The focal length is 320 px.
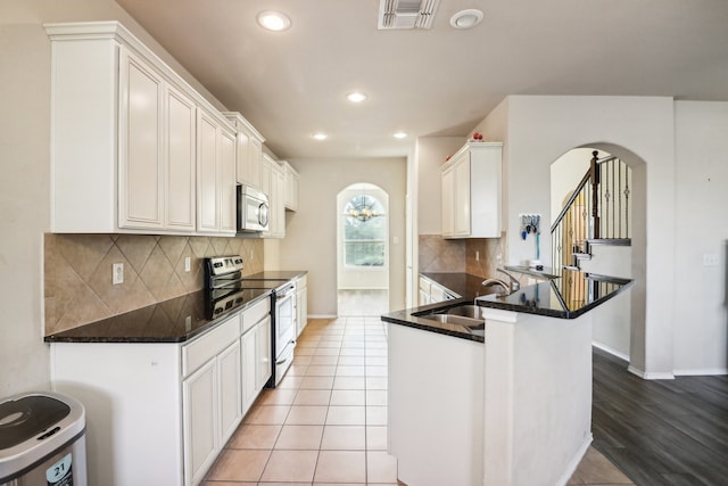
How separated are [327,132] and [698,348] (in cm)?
457

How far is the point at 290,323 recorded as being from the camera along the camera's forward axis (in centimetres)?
337

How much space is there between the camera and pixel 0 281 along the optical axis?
4.13ft

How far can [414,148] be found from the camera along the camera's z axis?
4.56 m

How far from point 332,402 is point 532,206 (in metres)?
2.53

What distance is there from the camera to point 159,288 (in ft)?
7.16

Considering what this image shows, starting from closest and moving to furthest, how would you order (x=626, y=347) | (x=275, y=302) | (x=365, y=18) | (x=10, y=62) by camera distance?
(x=10, y=62) → (x=365, y=18) → (x=275, y=302) → (x=626, y=347)

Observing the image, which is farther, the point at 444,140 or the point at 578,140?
the point at 444,140

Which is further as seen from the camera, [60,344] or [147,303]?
[147,303]

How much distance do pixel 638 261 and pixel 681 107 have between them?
1.57 meters

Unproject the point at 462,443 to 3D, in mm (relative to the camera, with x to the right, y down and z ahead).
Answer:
(441, 898, 1425)

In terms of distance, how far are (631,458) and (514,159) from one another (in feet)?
7.74

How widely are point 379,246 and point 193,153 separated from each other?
719cm

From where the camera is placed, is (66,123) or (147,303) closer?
(66,123)

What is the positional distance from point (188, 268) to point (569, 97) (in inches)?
147

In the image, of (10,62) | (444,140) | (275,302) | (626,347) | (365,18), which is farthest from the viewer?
(444,140)

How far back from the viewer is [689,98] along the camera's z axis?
10.0 ft

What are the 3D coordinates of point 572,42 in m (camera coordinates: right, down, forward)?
(1.43, -1.37, 2.18)

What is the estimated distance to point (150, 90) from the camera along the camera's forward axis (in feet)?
5.34

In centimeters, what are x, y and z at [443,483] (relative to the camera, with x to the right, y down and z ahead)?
(37, 113, 150)

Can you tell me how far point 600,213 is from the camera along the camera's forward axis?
423 cm

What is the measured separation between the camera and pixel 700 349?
3.10 metres

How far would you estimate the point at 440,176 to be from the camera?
4301 mm
